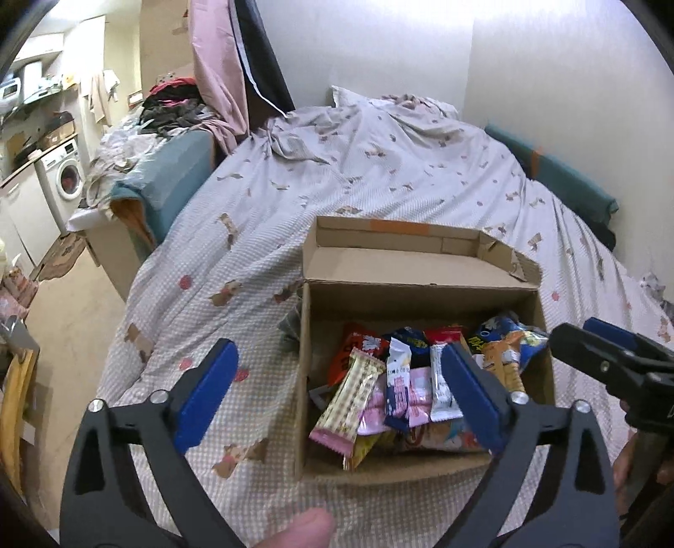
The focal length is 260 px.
Prompt: Find an open cardboard box and give the pixel. If it isn't there, say "n/a".
Response: [417, 303]

Prompt: How much is the distance from the beige checked bar at [350, 400] to the spot at [270, 146], in inches? If it isn't there, say "n/a".
Response: 37.1

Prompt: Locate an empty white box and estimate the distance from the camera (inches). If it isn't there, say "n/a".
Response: n/a

